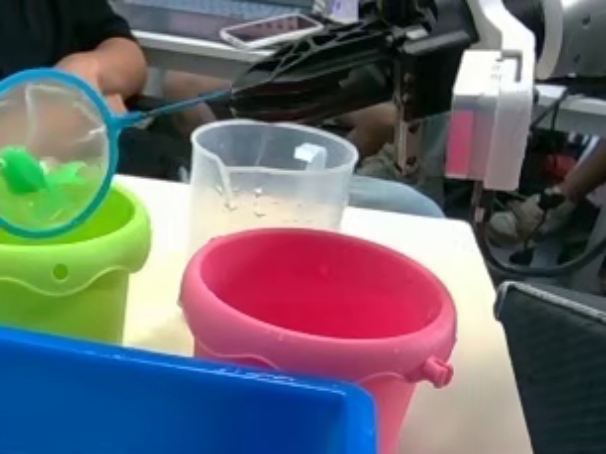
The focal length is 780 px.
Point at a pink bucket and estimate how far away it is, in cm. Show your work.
Position in the image: (280, 298)
Endpoints: (205, 248), (424, 380)
Apparent size = sqrt((424 - 205)**2 + (380 - 248)**2) = 256 px
Real size ~ 10.9 cm
Distance = focal length * real size / apparent size = 780 * 10.9 / 256 = 33.2 cm
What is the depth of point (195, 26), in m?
1.18
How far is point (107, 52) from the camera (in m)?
1.12
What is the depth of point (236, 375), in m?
0.28
